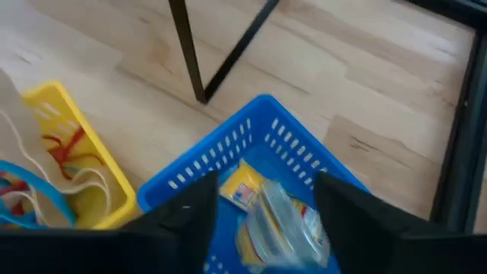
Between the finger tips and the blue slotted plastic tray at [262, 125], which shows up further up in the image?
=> The blue slotted plastic tray at [262, 125].
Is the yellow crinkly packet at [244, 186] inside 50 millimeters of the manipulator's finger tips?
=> No
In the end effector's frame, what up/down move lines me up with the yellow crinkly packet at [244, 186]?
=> 4 centimeters down.
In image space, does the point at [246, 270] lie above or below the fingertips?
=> Below.
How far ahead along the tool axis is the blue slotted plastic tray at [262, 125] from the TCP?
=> 9 centimeters.
